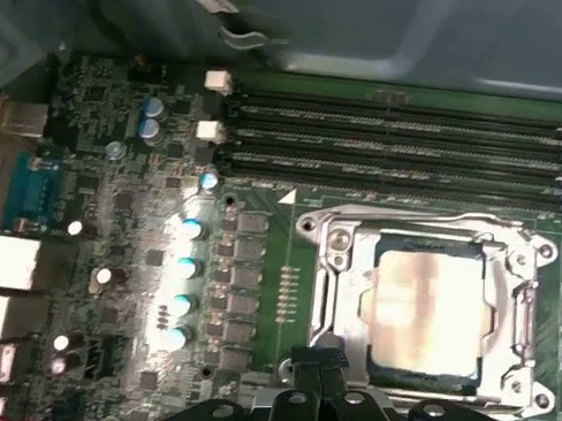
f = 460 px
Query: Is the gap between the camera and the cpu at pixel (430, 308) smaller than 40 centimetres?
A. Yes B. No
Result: A. Yes
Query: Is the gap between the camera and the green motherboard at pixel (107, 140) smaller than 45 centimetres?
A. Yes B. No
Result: A. Yes
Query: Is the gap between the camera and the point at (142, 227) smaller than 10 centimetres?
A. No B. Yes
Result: A. No
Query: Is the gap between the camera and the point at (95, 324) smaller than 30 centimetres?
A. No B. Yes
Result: B. Yes
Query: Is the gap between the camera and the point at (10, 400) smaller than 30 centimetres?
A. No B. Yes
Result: B. Yes
